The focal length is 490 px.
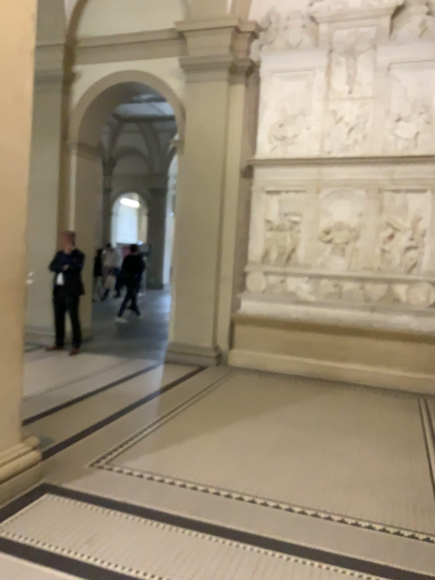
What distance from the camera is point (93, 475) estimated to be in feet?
10.9

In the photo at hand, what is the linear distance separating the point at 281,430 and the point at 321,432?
0.36m

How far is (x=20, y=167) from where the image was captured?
2.96 meters

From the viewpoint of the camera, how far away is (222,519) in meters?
2.88

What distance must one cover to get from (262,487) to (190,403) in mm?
1791

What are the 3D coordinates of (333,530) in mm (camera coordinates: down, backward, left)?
(1392, -2820, -660)

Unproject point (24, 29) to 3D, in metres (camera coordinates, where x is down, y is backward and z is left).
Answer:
(-1.56, -2.94, 1.16)

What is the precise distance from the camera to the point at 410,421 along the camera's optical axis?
4.83 m

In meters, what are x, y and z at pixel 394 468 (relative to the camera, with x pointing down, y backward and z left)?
(1.37, -3.71, -1.33)

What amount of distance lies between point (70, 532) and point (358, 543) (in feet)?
5.17

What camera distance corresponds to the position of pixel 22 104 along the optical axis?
2.93 metres

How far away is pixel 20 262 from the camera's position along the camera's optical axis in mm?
3113

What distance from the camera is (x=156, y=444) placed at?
12.9 feet

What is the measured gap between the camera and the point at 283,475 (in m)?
3.48

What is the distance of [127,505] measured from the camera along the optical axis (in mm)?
2945

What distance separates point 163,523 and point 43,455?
1157mm
